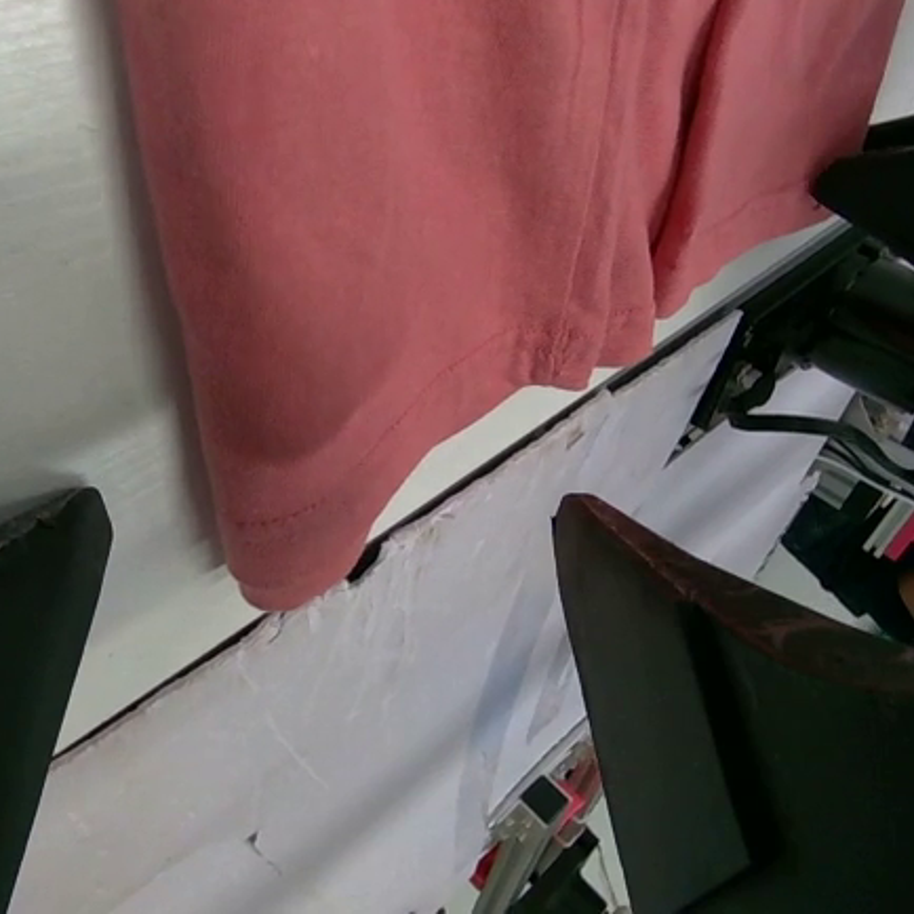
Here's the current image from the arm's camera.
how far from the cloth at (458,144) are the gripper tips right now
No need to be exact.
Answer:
3 inches
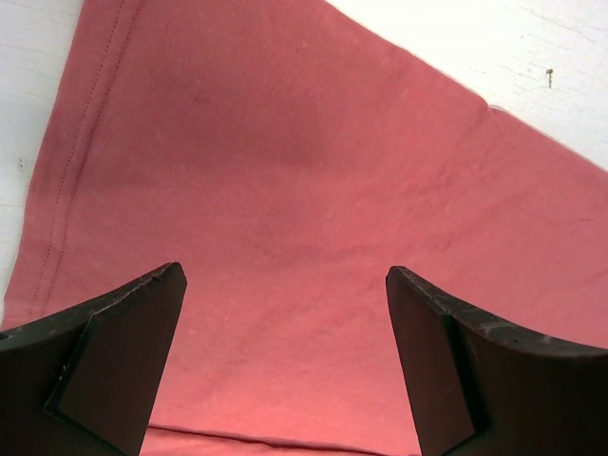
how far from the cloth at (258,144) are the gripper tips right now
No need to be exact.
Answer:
3 inches
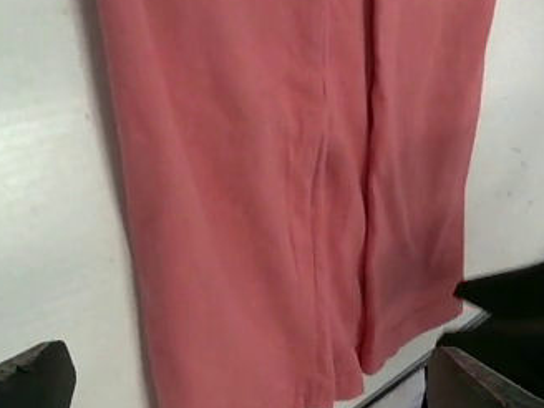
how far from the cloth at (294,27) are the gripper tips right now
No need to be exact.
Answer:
7 inches
